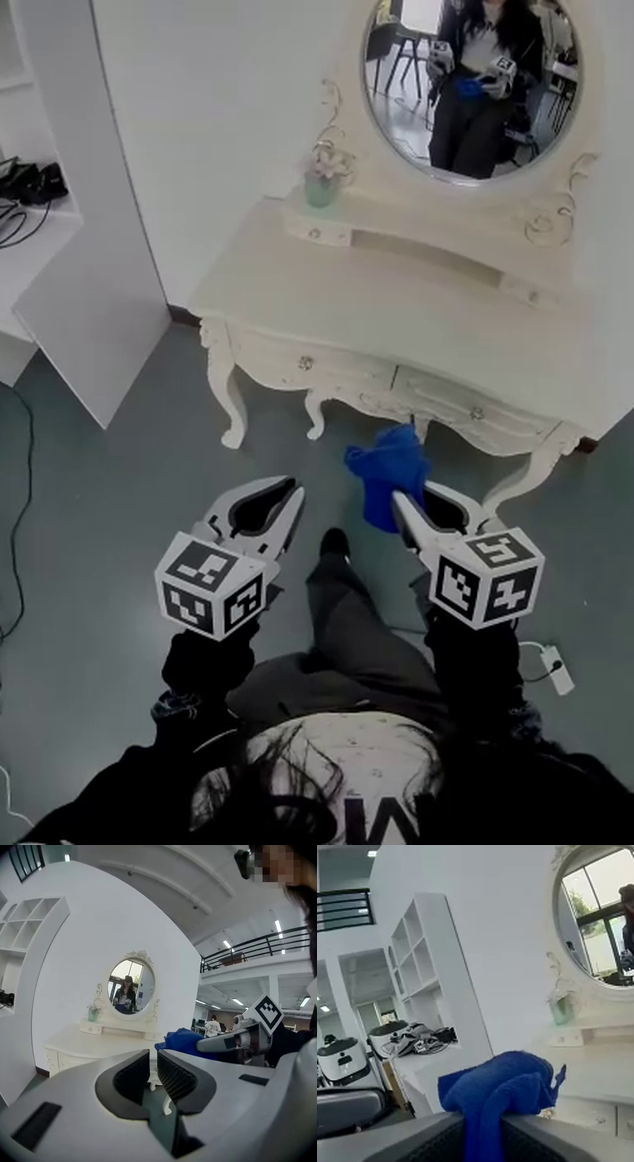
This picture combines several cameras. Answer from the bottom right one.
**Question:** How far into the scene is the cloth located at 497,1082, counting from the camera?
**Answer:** 0.107 meters.

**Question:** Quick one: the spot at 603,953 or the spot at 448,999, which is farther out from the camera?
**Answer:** The spot at 448,999.

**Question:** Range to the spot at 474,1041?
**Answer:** 1.344 meters.

